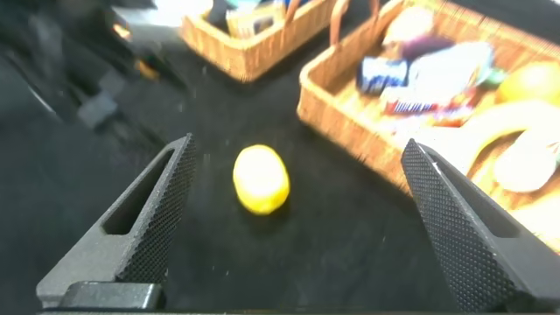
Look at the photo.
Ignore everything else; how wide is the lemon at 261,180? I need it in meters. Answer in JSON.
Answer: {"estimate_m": 0.060}
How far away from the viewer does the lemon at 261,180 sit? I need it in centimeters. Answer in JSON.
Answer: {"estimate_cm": 31.6}
